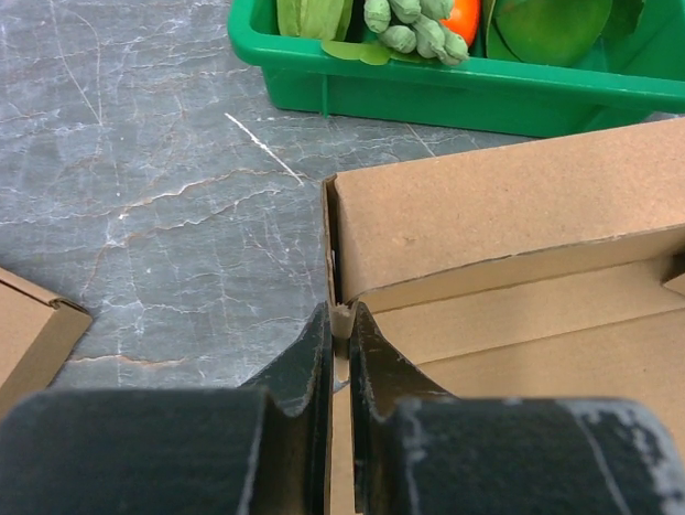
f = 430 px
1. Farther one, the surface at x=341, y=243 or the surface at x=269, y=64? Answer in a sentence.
Given the surface at x=341, y=243 and the surface at x=269, y=64, the farther one from the lens is the surface at x=269, y=64.
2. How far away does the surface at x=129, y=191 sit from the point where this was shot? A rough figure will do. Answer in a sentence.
The scene depth at the surface at x=129, y=191 is 0.25 m.
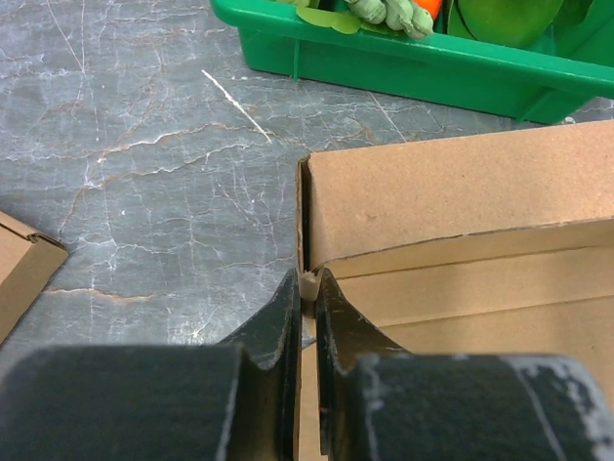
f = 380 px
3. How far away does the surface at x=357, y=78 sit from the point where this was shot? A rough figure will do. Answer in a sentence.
The scene depth at the surface at x=357, y=78 is 0.24 m.
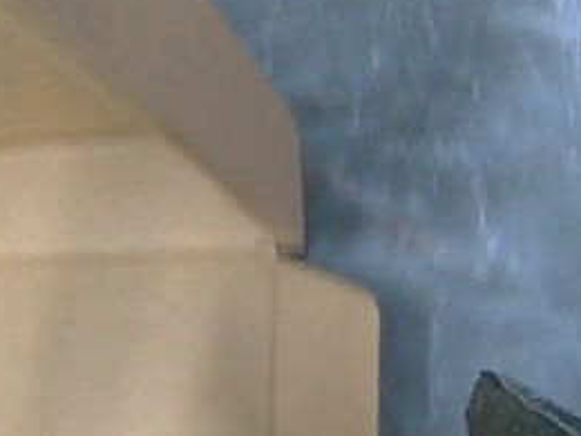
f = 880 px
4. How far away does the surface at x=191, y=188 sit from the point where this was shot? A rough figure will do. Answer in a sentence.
The scene depth at the surface at x=191, y=188 is 0.21 m.
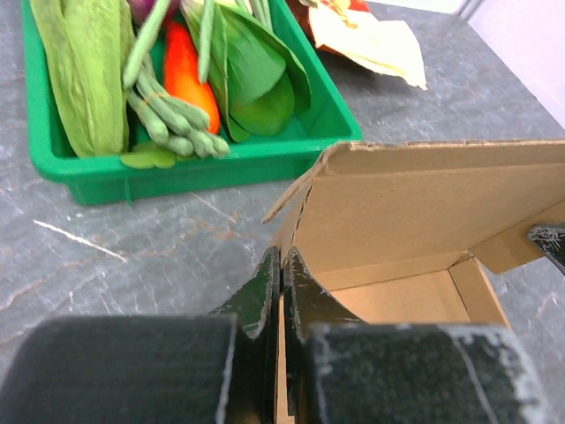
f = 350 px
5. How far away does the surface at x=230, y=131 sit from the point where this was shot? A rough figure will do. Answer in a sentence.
The scene depth at the surface at x=230, y=131 is 0.31 m.
